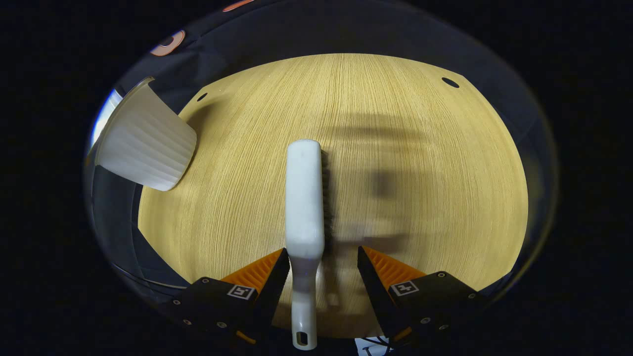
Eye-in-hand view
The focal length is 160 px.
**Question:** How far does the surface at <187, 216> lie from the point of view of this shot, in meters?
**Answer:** Looks like 0.201 meters.

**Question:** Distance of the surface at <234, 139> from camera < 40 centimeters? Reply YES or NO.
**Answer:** YES

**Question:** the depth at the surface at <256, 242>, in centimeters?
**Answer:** About 16.9 centimeters from the camera.

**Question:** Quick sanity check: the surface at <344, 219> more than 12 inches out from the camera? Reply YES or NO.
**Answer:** NO

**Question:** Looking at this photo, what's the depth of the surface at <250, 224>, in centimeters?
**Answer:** It's 17.8 centimeters away.

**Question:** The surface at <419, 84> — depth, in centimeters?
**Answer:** It's about 21.0 centimeters away.

